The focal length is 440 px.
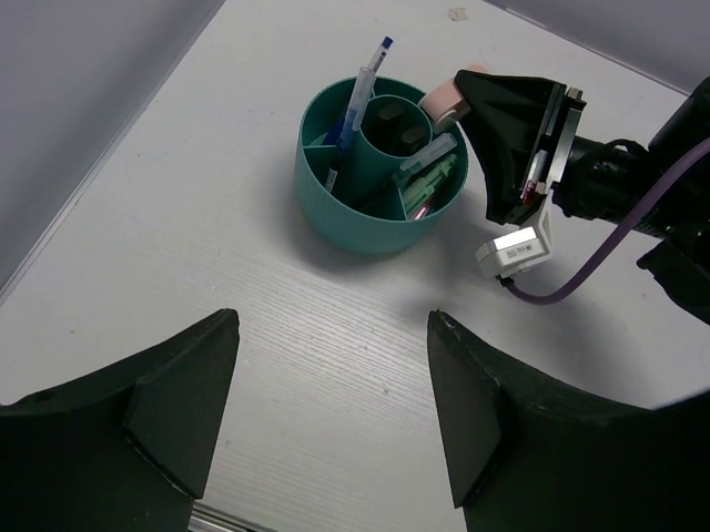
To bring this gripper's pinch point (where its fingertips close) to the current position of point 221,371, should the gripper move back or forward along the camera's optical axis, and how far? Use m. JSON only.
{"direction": "back", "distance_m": 0.018}

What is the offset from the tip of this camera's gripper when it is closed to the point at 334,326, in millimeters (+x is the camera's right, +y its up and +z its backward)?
(-6, -35, -253)

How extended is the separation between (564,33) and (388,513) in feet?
2.229

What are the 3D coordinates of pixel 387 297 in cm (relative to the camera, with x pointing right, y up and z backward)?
(4.0, -2.7, -42.3)

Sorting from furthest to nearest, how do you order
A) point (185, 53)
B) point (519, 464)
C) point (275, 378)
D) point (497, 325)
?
point (185, 53)
point (497, 325)
point (275, 378)
point (519, 464)

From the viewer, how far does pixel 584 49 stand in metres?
0.621

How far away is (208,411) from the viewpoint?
4.67 inches

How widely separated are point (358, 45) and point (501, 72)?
0.633ft

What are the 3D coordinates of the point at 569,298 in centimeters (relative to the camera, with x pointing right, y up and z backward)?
(23.9, -3.1, -46.4)

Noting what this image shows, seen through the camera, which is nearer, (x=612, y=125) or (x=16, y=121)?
(x=16, y=121)

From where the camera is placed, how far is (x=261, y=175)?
17.39 inches

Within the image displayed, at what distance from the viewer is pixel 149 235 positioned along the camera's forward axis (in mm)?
397

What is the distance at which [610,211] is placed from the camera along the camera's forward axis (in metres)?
0.338

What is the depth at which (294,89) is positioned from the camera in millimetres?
489

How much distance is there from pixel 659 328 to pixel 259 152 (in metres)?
0.473

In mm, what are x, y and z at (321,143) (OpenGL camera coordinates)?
(-23, 113, -389)

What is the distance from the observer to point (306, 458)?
358 millimetres

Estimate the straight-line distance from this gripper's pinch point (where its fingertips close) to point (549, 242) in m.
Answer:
0.230

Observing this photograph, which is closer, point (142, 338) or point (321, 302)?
point (142, 338)

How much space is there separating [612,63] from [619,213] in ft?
1.370

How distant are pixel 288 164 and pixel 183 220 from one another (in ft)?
0.396

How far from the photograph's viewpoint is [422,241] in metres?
0.452

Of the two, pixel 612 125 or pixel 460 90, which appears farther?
pixel 612 125

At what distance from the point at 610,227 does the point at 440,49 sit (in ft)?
1.007

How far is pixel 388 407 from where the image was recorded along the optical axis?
1.266ft

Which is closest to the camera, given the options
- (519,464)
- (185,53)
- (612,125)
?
(519,464)

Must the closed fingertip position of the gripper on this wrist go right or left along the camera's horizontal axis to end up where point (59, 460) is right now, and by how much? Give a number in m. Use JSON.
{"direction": "left", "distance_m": 0.034}
